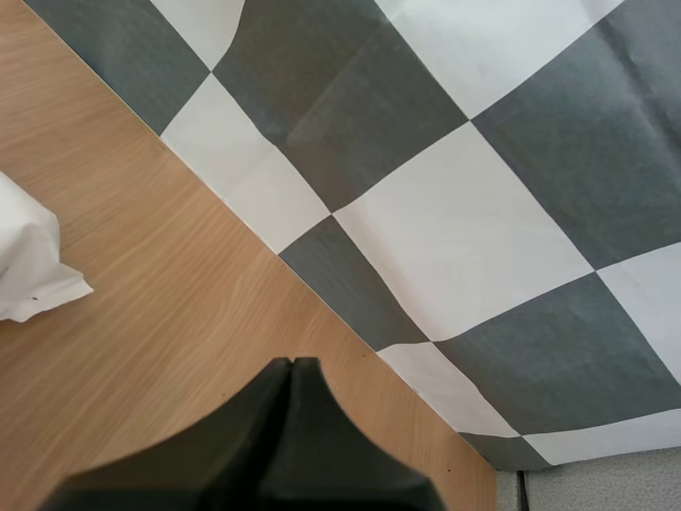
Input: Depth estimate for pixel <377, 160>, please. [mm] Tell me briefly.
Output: 308 mm, roughly.
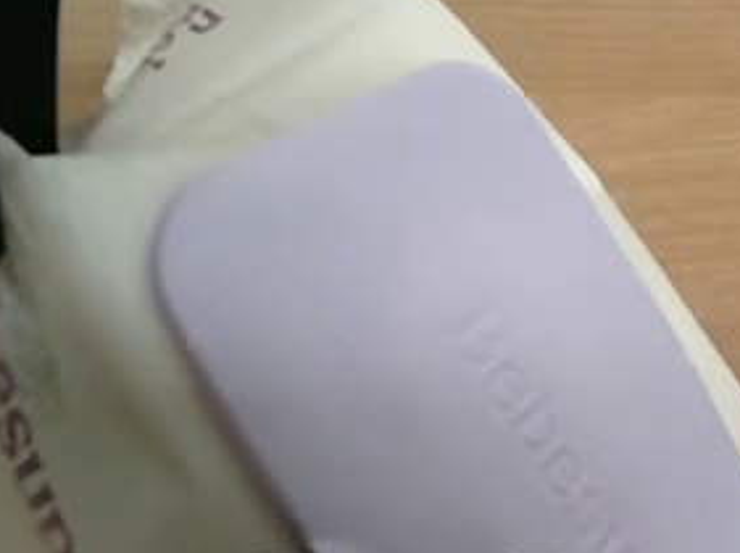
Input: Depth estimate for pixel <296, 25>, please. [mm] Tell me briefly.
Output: 152 mm, roughly.
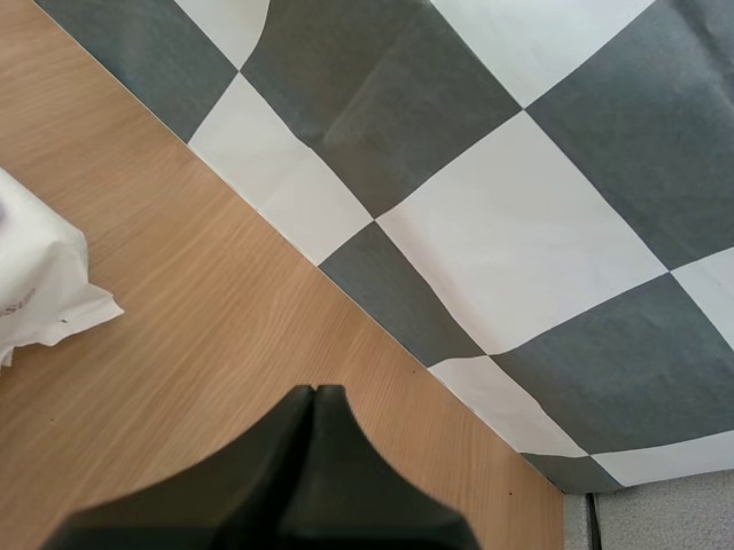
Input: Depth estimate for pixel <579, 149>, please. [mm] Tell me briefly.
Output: 259 mm, roughly.
